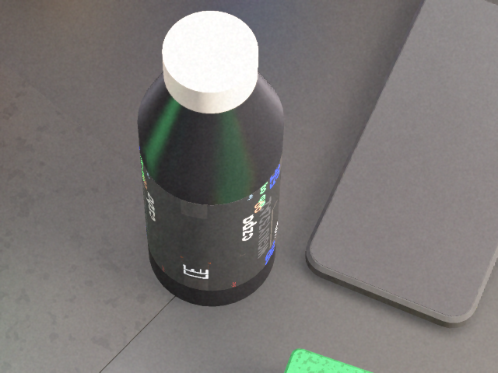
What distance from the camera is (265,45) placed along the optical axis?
0.707m

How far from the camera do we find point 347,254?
25.78 inches

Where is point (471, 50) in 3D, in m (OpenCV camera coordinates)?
(0.091, -0.056, 0.698)

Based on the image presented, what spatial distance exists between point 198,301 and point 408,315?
3.15 inches

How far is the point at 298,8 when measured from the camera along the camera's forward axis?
71.6 centimetres

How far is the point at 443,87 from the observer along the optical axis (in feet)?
2.263

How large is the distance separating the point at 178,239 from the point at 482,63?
164mm

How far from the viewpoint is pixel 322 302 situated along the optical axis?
25.77 inches

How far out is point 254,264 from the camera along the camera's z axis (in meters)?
0.632

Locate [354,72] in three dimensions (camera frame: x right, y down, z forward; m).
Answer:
(0.043, -0.047, 0.702)

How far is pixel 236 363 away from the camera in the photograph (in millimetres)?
643

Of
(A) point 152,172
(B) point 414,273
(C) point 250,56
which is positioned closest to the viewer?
(C) point 250,56

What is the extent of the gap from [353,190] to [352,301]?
0.044 metres

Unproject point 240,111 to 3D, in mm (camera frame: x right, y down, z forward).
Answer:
(-3, -24, 548)

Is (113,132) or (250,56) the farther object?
(113,132)

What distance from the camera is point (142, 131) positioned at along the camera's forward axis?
0.569m

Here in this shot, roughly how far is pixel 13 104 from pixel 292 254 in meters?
0.130

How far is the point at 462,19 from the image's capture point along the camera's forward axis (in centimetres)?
70.5

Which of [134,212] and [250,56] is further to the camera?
[134,212]

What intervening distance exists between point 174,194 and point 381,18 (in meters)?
0.176

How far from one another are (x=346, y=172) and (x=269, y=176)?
97mm

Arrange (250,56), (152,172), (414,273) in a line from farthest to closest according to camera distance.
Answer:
1. (414,273)
2. (152,172)
3. (250,56)

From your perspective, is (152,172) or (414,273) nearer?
(152,172)
